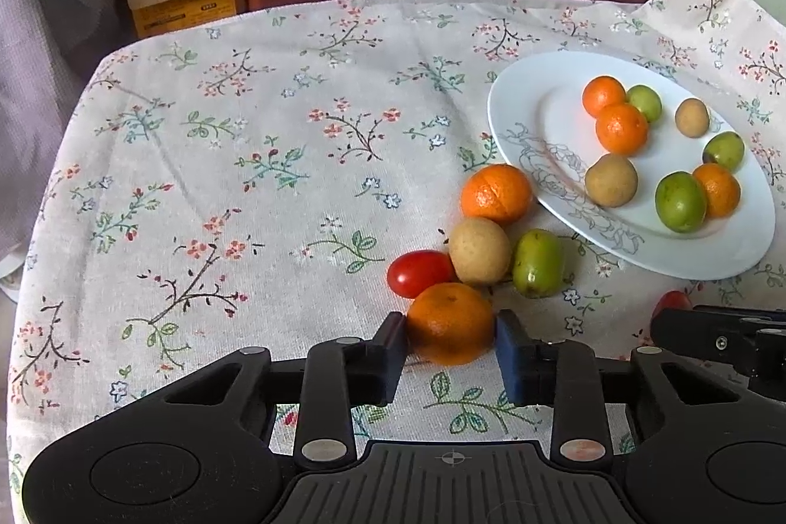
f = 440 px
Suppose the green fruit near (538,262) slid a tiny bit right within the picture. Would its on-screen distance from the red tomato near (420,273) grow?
yes
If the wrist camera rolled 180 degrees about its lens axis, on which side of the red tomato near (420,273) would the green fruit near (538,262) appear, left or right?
left
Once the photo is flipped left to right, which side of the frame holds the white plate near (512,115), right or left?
left
